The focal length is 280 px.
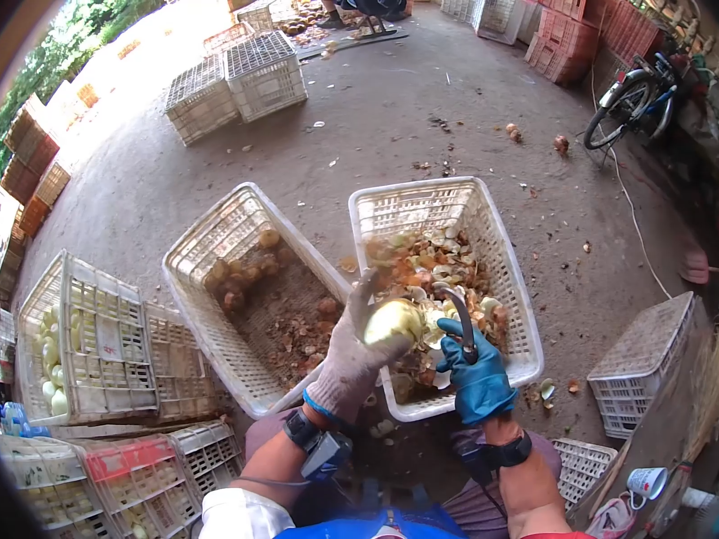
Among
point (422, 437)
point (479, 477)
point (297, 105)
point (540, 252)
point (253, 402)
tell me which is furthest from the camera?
point (297, 105)

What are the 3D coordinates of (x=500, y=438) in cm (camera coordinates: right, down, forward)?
(17.0, 20.9, 26.0)

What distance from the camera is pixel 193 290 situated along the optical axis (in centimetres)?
71.3

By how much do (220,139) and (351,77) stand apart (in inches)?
30.49

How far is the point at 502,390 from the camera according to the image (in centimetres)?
27.7

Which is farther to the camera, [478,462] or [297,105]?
[297,105]

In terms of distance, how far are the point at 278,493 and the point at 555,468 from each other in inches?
15.40

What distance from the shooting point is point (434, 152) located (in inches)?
40.77

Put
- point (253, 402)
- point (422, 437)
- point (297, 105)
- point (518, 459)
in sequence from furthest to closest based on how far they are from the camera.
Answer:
1. point (297, 105)
2. point (422, 437)
3. point (253, 402)
4. point (518, 459)

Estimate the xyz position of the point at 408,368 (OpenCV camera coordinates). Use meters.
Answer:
(0.109, 0.222, 0.589)

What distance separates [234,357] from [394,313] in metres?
0.531

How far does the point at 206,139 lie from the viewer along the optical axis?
113.5 centimetres

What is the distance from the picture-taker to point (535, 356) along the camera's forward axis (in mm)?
493

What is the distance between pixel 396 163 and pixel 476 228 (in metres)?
0.468

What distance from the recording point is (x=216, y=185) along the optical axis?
105.5 centimetres

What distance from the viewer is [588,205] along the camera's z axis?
95.0cm

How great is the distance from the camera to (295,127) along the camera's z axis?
1.142 m

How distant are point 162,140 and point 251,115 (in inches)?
24.89

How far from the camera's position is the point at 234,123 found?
1176mm

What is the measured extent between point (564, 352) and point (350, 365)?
87.1 centimetres

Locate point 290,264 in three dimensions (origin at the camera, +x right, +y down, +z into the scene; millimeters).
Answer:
(-226, -17, 884)

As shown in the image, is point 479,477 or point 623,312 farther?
point 623,312

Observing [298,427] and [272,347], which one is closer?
[298,427]
